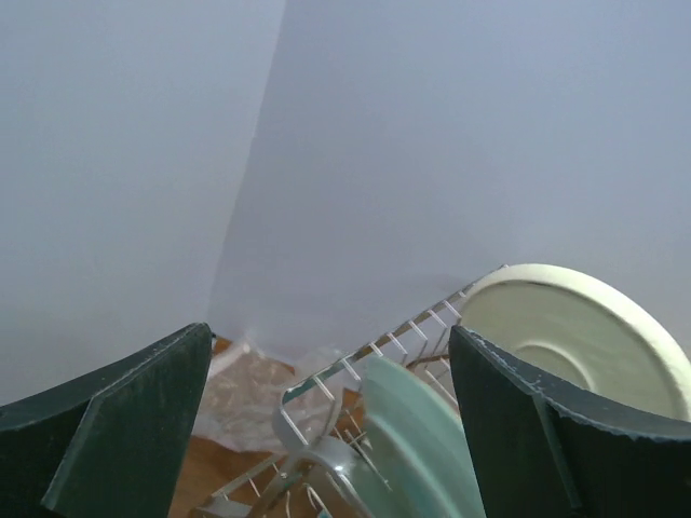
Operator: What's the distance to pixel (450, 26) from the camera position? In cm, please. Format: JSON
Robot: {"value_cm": 43.1}
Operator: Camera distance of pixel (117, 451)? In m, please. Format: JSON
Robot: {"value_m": 0.086}
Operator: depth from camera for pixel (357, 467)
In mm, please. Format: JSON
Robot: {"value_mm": 251}
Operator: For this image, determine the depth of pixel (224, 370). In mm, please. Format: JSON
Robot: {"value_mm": 692}
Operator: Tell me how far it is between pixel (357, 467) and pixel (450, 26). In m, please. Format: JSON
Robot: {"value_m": 0.420}
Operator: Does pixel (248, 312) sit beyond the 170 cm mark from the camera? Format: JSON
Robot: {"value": false}
